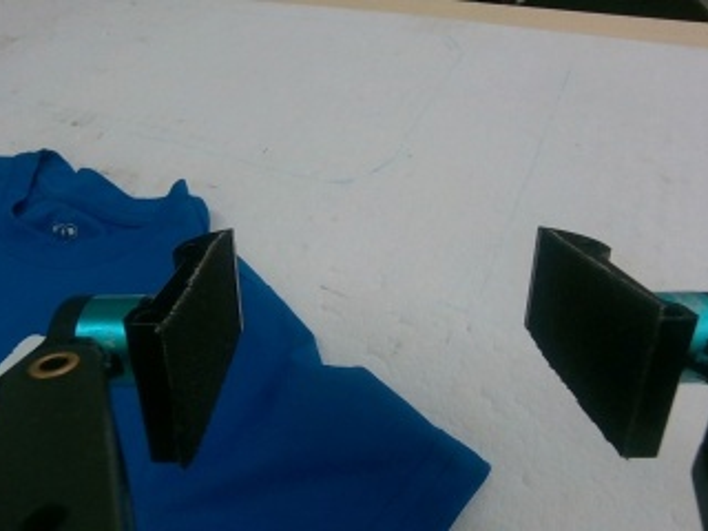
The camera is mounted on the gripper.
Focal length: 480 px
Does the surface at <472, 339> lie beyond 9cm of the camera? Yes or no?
yes
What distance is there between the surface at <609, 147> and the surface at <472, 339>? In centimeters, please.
14.4cm or so.
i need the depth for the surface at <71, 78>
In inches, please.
Approximately 14.9in.
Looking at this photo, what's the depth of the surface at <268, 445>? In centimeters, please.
Close to 16.3cm.
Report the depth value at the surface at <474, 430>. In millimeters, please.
It's roughly 169mm from the lens.
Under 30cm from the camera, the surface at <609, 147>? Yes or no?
yes
